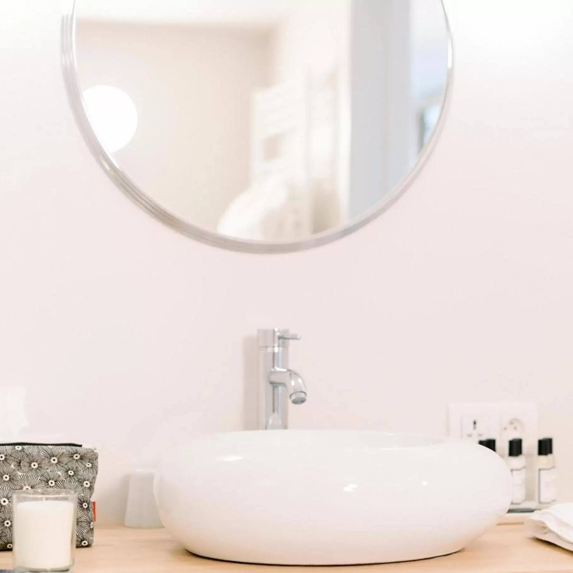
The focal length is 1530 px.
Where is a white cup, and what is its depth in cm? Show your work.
Position in the image: (141, 501)
Edges: (140, 469), (142, 528)
Apparent span = √((142 − 140)² + (528 − 469)²) = 59 px
True span ≈ 7.7 cm
Depth = focal length × true span / apparent span = 1530 × 7.7 / 59 = 199.7 cm
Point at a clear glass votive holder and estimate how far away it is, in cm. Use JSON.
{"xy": [43, 531], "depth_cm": 169.6}
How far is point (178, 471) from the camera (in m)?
1.780
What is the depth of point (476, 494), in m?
1.792
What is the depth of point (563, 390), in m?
2.343
